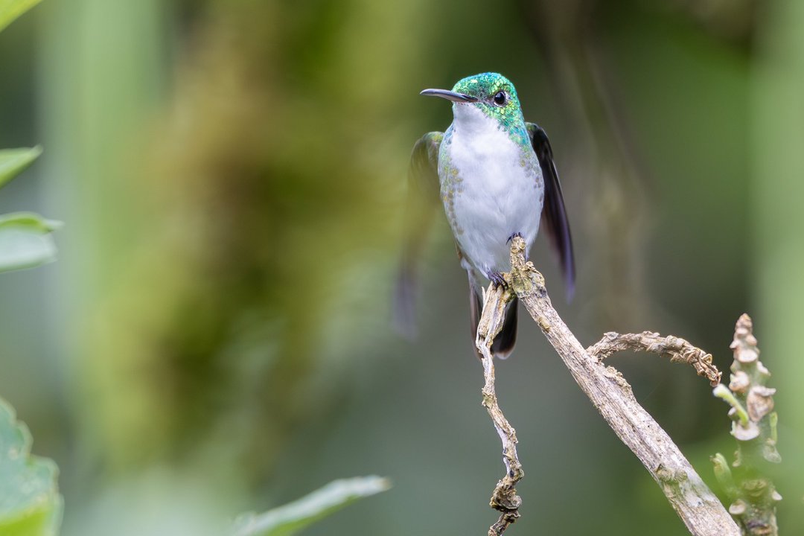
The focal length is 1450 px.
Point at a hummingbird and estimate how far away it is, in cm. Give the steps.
Position in the image: (485, 193)
Opposite edges: (487, 73), (493, 351)
Span in the image = sqrt((493 - 487)**2 + (351 - 73)**2) = 278 px
Real span ~ 7.6 cm
Distance = focal length * real span / span in the image = 1450 * 7.6 / 278 = 39.6 cm
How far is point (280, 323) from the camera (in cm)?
51.7
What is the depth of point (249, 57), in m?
0.51
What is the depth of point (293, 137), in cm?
51.6
